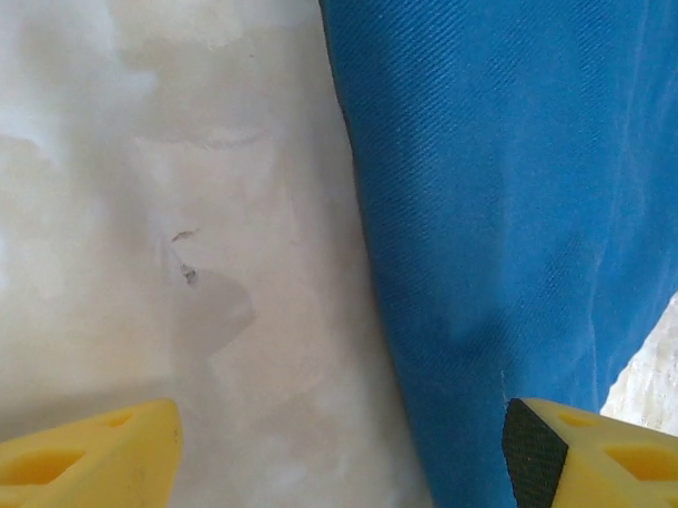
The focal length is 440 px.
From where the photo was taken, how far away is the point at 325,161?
0.406ft

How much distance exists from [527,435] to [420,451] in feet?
0.273

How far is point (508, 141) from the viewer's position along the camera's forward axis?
4.68 inches

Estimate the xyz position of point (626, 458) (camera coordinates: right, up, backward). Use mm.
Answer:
(47, -34, -71)

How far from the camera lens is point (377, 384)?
148 millimetres

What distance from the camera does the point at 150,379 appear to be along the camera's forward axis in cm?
10.0

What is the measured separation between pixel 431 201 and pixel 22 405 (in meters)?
0.101

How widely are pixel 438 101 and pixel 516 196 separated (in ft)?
0.132

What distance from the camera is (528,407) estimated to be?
83mm

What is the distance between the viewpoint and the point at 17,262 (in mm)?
82

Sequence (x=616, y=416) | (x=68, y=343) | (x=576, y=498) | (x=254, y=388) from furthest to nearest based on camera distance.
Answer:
(x=616, y=416), (x=254, y=388), (x=68, y=343), (x=576, y=498)

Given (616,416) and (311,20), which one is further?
(616,416)

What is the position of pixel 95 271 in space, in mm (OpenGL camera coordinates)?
(-51, -4, -91)

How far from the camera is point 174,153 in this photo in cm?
9.8

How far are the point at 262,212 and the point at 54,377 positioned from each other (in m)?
0.058

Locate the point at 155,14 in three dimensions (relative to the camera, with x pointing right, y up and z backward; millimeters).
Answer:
(-39, 51, -92)

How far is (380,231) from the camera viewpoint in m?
0.124

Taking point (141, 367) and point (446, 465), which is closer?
point (141, 367)

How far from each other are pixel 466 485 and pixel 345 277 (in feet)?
0.283

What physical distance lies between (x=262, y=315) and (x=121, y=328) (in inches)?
1.36

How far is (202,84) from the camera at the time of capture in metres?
0.100

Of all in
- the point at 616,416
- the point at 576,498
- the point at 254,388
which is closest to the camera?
the point at 576,498

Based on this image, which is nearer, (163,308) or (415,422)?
(163,308)
